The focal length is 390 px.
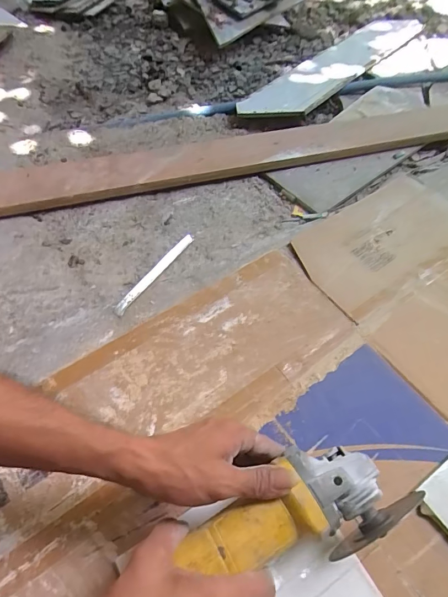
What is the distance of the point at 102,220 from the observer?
2.110ft

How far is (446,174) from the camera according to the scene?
752mm

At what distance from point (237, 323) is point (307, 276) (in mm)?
133

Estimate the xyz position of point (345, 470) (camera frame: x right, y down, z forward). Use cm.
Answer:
(10.8, 15.3, 34.5)

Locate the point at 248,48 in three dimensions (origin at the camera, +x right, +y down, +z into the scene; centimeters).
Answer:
(6.4, -66.6, 103.4)

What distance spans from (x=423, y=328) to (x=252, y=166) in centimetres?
39.5

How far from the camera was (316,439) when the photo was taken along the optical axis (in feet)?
1.47

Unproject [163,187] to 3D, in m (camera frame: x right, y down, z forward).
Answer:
(-0.107, -0.196, 0.686)

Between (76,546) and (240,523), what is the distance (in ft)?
0.58

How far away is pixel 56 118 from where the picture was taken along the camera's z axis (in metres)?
0.83

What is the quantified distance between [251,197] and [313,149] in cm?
15.9

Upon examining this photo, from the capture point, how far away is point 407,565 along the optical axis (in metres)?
0.38

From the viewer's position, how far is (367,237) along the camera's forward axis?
24.46 inches

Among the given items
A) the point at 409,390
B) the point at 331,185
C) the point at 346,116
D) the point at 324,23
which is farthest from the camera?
the point at 324,23

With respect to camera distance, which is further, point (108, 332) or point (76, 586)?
point (108, 332)

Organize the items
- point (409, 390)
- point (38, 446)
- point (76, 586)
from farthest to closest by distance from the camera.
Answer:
point (409, 390) → point (76, 586) → point (38, 446)

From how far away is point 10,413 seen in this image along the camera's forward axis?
10.78 inches

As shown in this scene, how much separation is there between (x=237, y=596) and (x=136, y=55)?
44.54 inches

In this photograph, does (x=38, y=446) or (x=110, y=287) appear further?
(x=110, y=287)

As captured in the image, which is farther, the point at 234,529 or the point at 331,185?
the point at 331,185

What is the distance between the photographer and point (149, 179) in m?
0.66

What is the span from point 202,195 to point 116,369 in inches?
13.92

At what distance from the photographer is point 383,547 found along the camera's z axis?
39.1 cm
